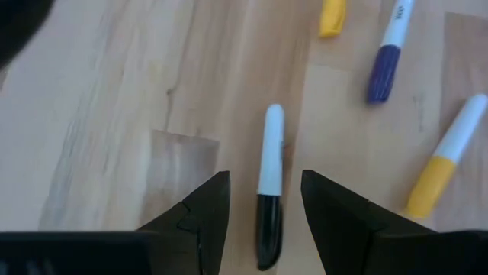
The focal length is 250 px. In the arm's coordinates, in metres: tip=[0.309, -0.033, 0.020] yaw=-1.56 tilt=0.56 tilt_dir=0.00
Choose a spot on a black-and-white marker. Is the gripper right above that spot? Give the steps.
Black-and-white marker: at (266, 183)
Going straight down, the gripper lands at: (264, 184)
Error right in the picture ≈ 0.001 m
Error up in the picture ≈ 0.001 m
Picture right, in the arm's axes = (cos(yaw), sin(yaw)) = (cos(-1.56), sin(-1.56)) = (0.011, -1.000)
Picture up, in the arm's axes = (-sin(yaw), cos(yaw)) = (1.000, 0.011)
Move = error right × picture right + error up × picture up = 0.001 × (0.011, -1.000) + 0.001 × (1.000, 0.011) = (0.001, -0.001) m
New position = tip + move = (0.309, -0.033) + (0.001, -0.001) = (0.310, -0.034) m
Length of the move = √(0.001² + (-0.001)²) = 0.001 m
Lined up (within 0.02 m)? 0.001 < 0.02, so yes
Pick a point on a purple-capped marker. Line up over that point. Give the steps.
Purple-capped marker: at (387, 53)
Going straight down, the gripper lands at: (264, 184)
Error right in the picture ≈ 0.074 m
Error up in the picture ≈ 0.077 m
Picture right, in the arm's axes = (cos(yaw), sin(yaw)) = (cos(-1.56), sin(-1.56)) = (0.011, -1.000)
Picture up, in the arm's axes = (-sin(yaw), cos(yaw)) = (1.000, 0.011)
Move = error right × picture right + error up × picture up = 0.074 × (0.011, -1.000) + 0.077 × (1.000, 0.011) = (0.078, -0.073) m
New position = tip + move = (0.309, -0.033) + (0.078, -0.073) = (0.387, -0.106) m
Length of the move = √(0.078² + (-0.073)²) = 0.107 m
Lined up before moving (within 0.02 m)? 0.107 ≥ 0.02, so no
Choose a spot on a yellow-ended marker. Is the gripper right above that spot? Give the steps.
Yellow-ended marker: at (447, 156)
Going straight down, the gripper lands at: (264, 184)
Error right in the picture ≈ 0.104 m
Error up in the picture ≈ 0.016 m
Picture right, in the arm's axes = (cos(yaw), sin(yaw)) = (cos(-1.56), sin(-1.56)) = (0.011, -1.000)
Picture up, in the arm's axes = (-sin(yaw), cos(yaw)) = (1.000, 0.011)
Move = error right × picture right + error up × picture up = 0.104 × (0.011, -1.000) + 0.016 × (1.000, 0.011) = (0.017, -0.104) m
New position = tip + move = (0.309, -0.033) + (0.017, -0.104) = (0.326, -0.137) m
Length of the move = √(0.017² + (-0.104)²) = 0.105 m
Lined up (within 0.02 m)? 0.105 ≥ 0.02, so no
